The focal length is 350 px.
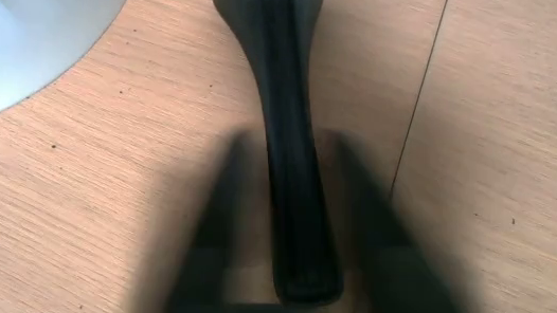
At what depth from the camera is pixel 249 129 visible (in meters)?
0.151

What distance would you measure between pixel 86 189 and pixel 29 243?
2.9cm

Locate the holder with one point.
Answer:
(11, 24)

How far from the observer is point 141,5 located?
0.167 m

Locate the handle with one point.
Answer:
(274,24)

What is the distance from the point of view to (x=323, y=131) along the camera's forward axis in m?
0.154

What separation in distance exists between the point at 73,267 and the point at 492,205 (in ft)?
0.551

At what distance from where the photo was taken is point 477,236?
5.55 inches

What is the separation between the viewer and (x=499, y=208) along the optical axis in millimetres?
143

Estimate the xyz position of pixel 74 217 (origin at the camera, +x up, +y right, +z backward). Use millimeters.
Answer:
(-25, -83, -136)

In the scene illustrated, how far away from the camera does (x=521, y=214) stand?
0.143 metres

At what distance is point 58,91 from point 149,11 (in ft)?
0.190

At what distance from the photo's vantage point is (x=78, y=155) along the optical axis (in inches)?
5.72

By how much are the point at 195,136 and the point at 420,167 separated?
9.7 centimetres

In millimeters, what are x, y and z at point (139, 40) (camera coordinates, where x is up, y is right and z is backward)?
(56, -68, -163)

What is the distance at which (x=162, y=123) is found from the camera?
0.499ft
